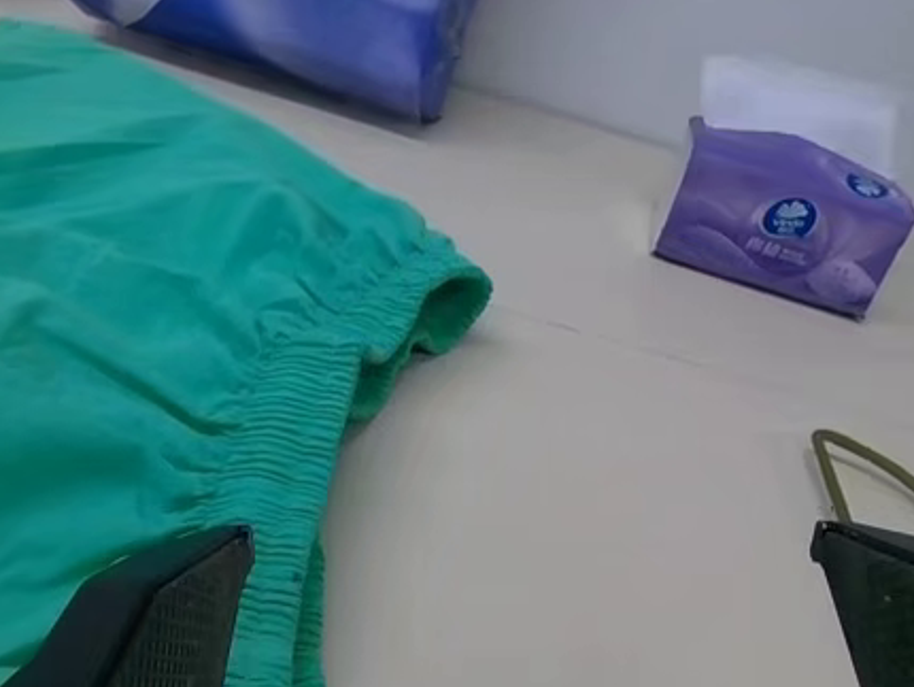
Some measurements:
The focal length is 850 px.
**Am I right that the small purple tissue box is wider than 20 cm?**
No.

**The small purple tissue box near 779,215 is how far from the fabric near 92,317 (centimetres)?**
37.6 cm.

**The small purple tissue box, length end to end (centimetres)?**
12.2 cm.

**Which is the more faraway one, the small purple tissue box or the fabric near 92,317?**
The small purple tissue box.

